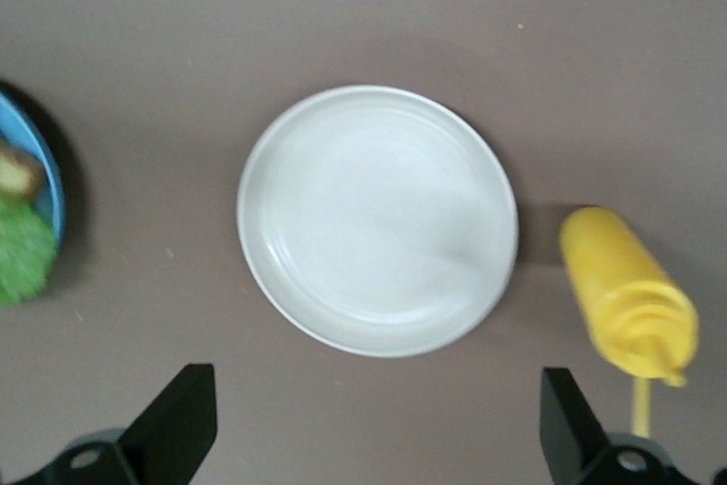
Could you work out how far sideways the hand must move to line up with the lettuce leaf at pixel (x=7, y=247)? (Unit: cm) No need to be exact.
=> left 31cm
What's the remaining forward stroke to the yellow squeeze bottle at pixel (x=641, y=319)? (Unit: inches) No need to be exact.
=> about 3in
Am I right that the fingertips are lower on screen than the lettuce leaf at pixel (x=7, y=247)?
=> yes
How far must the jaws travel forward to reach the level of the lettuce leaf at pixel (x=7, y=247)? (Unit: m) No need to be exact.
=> about 0.26m
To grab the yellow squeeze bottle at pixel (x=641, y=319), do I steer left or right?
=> right
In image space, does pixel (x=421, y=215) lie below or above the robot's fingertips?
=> above
